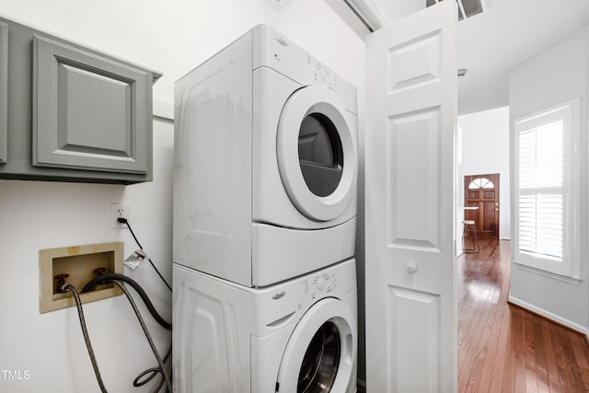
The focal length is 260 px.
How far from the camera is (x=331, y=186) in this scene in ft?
3.85

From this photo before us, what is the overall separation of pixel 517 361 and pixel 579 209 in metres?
1.52

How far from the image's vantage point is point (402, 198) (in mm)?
1222

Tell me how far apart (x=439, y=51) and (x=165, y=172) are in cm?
140

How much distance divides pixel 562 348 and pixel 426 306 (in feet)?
6.65

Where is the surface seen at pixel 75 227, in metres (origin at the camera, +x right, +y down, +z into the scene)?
(-0.90, 0.13, 1.07)

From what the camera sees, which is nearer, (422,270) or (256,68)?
(256,68)

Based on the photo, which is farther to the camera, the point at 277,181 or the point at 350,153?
the point at 350,153

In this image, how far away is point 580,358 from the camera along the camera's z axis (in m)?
2.00

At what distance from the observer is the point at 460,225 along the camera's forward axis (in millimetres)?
5844

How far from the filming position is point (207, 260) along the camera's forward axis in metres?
1.03

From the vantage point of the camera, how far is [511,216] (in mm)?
3242

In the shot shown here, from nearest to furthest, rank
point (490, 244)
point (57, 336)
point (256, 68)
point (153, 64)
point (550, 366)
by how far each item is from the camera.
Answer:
point (256, 68)
point (57, 336)
point (153, 64)
point (550, 366)
point (490, 244)

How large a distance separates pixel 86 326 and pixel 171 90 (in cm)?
113

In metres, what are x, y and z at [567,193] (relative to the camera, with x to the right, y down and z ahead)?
(2.62, -0.03, 2.50)

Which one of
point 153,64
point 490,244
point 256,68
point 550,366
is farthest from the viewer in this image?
point 490,244

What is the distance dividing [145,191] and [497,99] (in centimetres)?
474

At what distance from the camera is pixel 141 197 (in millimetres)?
1258

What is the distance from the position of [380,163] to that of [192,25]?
1.28m

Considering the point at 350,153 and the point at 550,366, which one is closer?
the point at 350,153

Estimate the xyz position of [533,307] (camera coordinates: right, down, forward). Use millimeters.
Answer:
(2582, 1204, 2818)

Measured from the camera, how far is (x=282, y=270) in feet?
2.93

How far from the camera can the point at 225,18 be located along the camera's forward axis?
5.28 ft
